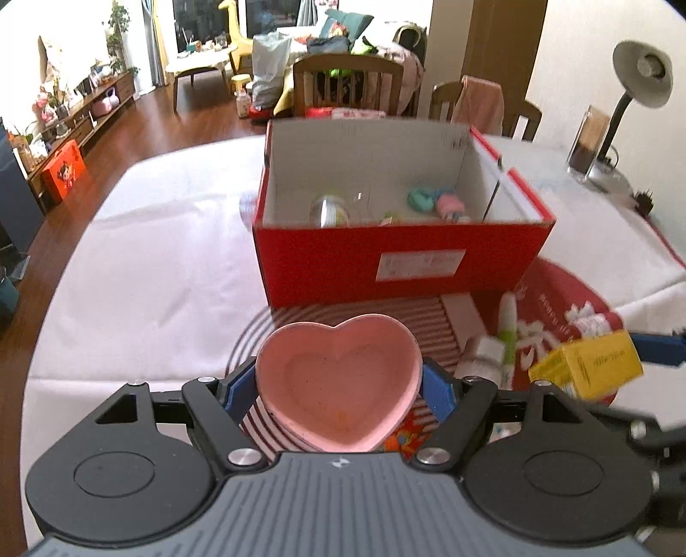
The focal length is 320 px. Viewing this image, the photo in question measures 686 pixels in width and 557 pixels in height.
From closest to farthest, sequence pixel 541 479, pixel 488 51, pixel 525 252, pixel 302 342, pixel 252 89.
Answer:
pixel 541 479 < pixel 302 342 < pixel 525 252 < pixel 488 51 < pixel 252 89

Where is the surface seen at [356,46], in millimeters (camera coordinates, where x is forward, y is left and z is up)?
(1526, -101, 1428)

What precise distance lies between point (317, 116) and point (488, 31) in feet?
5.225

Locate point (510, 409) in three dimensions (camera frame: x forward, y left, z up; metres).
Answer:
(0.083, -0.052, -0.038)

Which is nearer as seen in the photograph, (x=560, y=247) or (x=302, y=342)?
(x=302, y=342)

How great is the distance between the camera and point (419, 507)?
45mm

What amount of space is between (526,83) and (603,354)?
271.4cm

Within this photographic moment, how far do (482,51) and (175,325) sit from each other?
241.4 centimetres

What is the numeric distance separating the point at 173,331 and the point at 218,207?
0.657 ft

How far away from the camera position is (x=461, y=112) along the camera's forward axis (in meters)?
0.910

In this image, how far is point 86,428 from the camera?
0.058 m

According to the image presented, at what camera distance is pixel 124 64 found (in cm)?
270.6

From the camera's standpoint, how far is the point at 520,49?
1.596 m

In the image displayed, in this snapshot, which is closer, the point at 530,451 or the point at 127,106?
the point at 530,451

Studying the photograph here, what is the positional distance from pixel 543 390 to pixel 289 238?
19.6cm

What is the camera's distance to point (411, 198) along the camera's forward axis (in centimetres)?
41.4

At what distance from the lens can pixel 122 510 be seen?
0.038 meters

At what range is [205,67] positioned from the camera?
2366 mm

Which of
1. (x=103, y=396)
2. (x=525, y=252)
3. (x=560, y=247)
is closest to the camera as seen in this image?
(x=103, y=396)

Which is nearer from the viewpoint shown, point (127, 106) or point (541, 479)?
point (541, 479)

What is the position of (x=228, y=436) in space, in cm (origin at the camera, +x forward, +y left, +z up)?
(6.5, 2.6, -3.5)

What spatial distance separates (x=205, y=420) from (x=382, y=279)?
237 mm

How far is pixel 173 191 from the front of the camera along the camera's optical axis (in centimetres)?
44.3
